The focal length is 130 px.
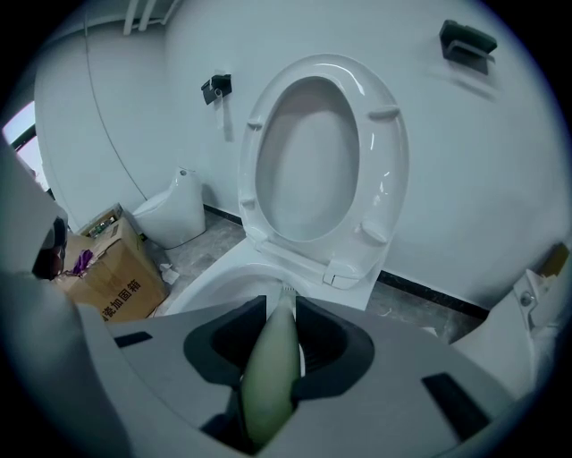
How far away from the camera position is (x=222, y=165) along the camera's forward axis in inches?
37.45

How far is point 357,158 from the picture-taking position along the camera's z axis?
18.6 centimetres

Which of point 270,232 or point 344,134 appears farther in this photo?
point 270,232

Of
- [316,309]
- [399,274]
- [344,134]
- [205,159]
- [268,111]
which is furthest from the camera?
[205,159]

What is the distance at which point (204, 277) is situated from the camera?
31.5 cm

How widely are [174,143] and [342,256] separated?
1.966m

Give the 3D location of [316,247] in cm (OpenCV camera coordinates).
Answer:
(6.7, 3.1, 25.6)

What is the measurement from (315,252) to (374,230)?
122 mm

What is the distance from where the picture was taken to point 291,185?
0.312 m

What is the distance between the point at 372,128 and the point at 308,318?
0.800 ft

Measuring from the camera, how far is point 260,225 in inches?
13.93

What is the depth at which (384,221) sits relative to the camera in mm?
175

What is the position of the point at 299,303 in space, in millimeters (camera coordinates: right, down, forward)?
(14, 58, 99)

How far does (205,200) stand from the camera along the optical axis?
147.6cm

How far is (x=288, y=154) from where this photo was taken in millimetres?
288

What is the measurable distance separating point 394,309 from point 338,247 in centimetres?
64.3

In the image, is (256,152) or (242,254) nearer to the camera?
(256,152)
